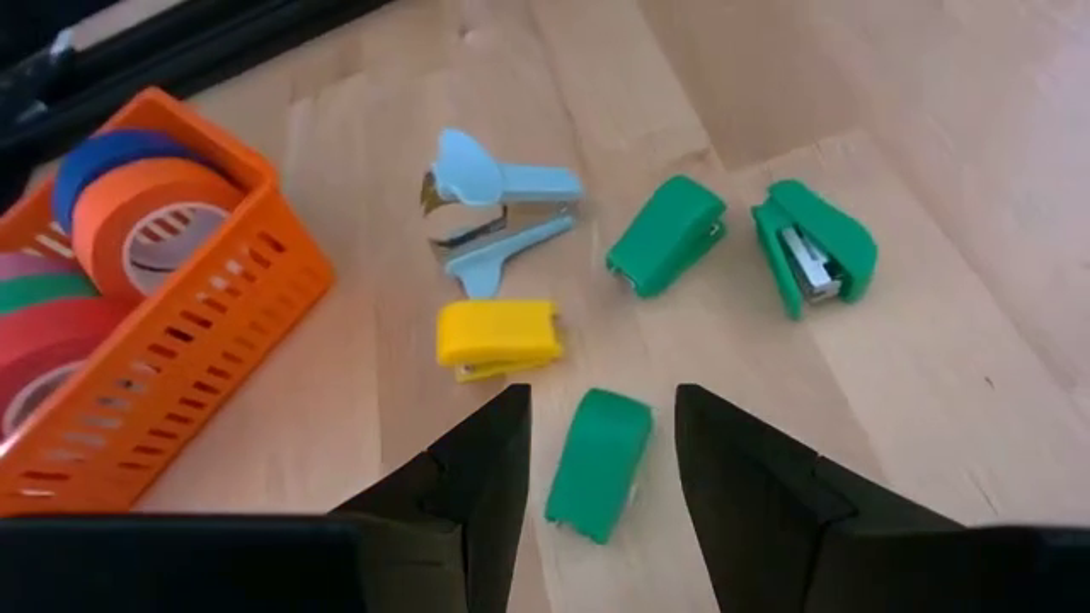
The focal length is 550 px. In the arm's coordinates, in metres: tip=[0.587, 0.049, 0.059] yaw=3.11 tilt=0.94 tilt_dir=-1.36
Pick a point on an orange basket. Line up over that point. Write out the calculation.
Orange basket: at (104, 435)
Going straight down, the gripper lands at: (637, 461)
Error right in the image: about -0.169 m
Error up in the image: about 0.017 m
Image right, in the arm's axes = (cos(yaw), sin(yaw)) = (cos(3.11), sin(3.11)) = (-1.000, 0.032)
Image up, in the arm's axes = (-sin(yaw), cos(yaw)) = (-0.032, -1.000)
Move = error right * image right + error up * image up = -0.169 * (-1.000, 0.032) + 0.017 * (-0.032, -1.000) = (0.168, -0.022) m
Goal = tip + move = (0.587, 0.049) + (0.168, -0.022) = (0.755, 0.027) m
Length of the move = sqrt(0.168^2 + (-0.022)^2) = 0.169 m
Lined up already (within 0.02 m)? 0.169 >= 0.02, so no
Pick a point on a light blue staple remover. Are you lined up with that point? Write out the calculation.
Light blue staple remover: at (532, 194)
Going straight down, the gripper lands at: (637, 461)
Error right in the image: about -0.026 m
Error up in the image: about 0.086 m
Image right, in the arm's axes = (cos(yaw), sin(yaw)) = (cos(3.11), sin(3.11)) = (-1.000, 0.032)
Image up, in the arm's axes = (-sin(yaw), cos(yaw)) = (-0.032, -1.000)
Move = error right * image right + error up * image up = -0.026 * (-1.000, 0.032) + 0.086 * (-0.032, -1.000) = (0.023, -0.087) m
Goal = tip + move = (0.587, 0.049) + (0.023, -0.087) = (0.610, -0.038) m
Length of the move = sqrt(0.023^2 + (-0.087)^2) = 0.090 m
Lined up (within 0.02 m)? 0.090 >= 0.02, so no
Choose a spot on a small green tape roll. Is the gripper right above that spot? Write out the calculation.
Small green tape roll: at (28, 290)
Going straight down, the gripper lands at: (637, 461)
Error right in the image: about -0.200 m
Error up in the image: about 0.065 m
Image right, in the arm's axes = (cos(yaw), sin(yaw)) = (cos(3.11), sin(3.11)) = (-1.000, 0.032)
Image up, in the arm's axes = (-sin(yaw), cos(yaw)) = (-0.032, -1.000)
Move = error right * image right + error up * image up = -0.200 * (-1.000, 0.032) + 0.065 * (-0.032, -1.000) = (0.198, -0.071) m
Goal = tip + move = (0.587, 0.049) + (0.198, -0.071) = (0.785, -0.022) m
Length of the move = sqrt(0.198^2 + (-0.071)^2) = 0.210 m
Lined up (within 0.02 m)? 0.210 >= 0.02, so no
